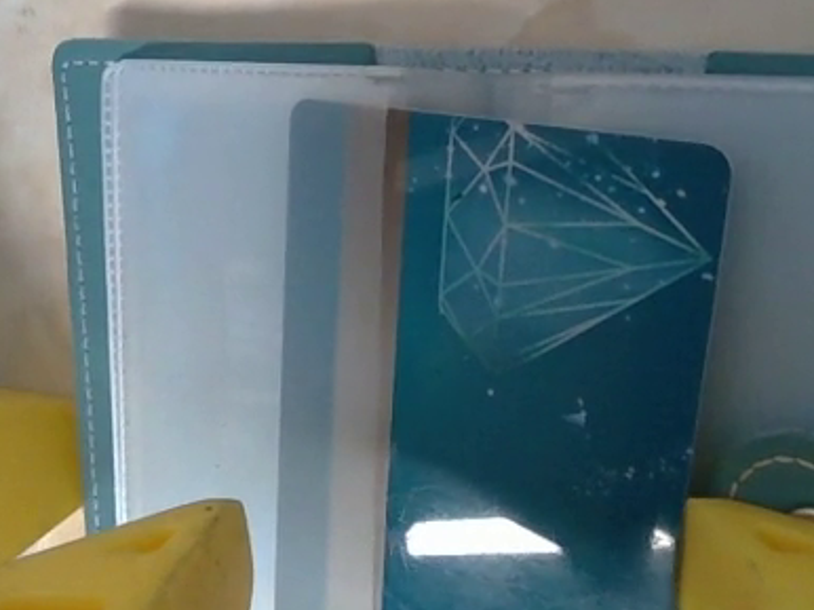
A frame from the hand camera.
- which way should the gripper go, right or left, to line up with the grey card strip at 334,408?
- left
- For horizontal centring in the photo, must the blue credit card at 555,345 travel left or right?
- left
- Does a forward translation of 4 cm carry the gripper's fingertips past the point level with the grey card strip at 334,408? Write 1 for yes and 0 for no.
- 1
